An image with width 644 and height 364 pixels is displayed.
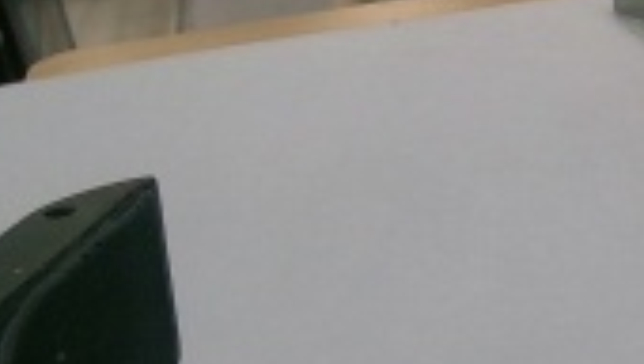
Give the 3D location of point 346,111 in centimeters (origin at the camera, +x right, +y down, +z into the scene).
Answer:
(1.2, -3.0, 35.8)

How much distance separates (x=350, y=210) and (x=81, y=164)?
12.0cm

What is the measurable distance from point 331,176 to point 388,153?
0.03 meters

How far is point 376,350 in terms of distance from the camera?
0.22 metres

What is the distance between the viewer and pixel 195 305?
0.831 ft

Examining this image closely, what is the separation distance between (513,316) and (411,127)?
0.424ft

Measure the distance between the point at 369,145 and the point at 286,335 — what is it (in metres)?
0.11

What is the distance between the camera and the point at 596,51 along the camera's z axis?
0.38 meters

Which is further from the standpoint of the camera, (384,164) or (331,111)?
(331,111)

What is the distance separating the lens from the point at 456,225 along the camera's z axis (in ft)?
0.88

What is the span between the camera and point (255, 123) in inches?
14.15

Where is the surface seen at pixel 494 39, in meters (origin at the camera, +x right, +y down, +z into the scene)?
(0.087, -0.072, 0.410)

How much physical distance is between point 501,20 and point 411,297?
238 millimetres

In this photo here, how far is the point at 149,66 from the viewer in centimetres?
43.6

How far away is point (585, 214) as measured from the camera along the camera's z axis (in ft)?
0.87

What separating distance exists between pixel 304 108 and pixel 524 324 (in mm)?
172

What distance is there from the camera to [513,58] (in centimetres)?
38.4

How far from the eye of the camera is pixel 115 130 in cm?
37.3

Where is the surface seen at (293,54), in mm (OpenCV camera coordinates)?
(-12, -64, 425)
